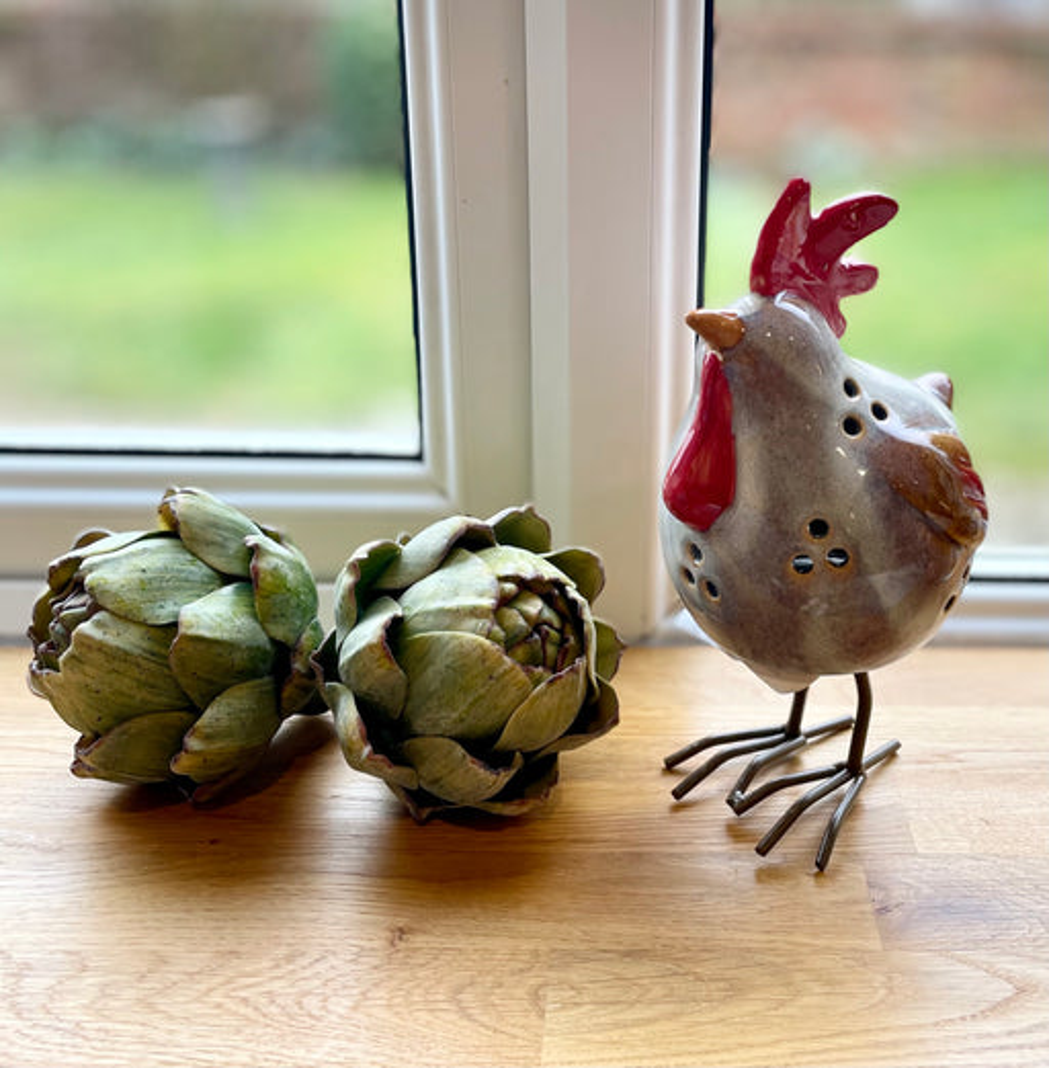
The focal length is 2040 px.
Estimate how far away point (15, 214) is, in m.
0.841
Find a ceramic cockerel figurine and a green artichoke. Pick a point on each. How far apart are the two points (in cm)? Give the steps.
Ceramic cockerel figurine: pixel (814, 499), depth ≈ 63.0 cm
Green artichoke: pixel (468, 661), depth ≈ 65.4 cm
Gap across the image ≈ 11.9 cm
Depth gap = 65.4 − 63.0 = 2.4 cm
Distance = √(gap across the image² + depth gap²) = √(11.9² + 2.4²) = 12.1 cm
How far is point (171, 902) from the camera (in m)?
0.675
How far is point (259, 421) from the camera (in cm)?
87.0
